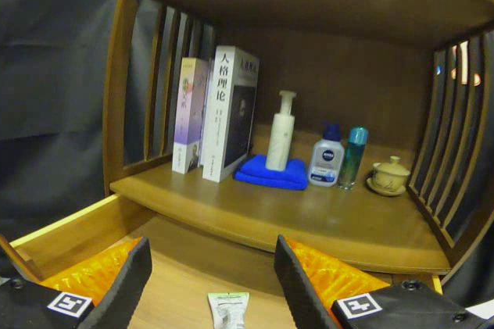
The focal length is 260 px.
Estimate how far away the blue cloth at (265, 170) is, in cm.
49.2
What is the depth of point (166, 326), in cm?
22.3
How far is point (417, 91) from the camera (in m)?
0.435
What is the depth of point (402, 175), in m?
0.395
